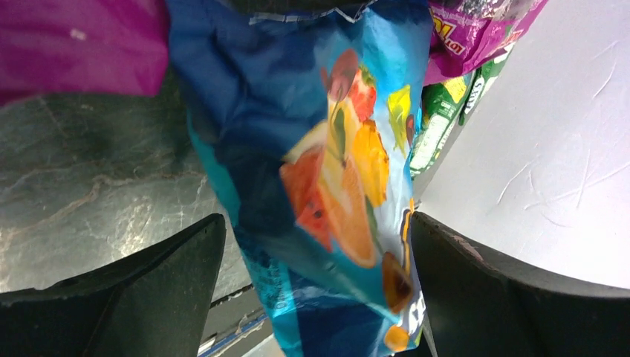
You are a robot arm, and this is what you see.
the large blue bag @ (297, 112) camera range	4.1 inches
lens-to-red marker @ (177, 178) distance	Can't see any red marker
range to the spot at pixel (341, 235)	4.7 inches
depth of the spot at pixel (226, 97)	3.8 inches
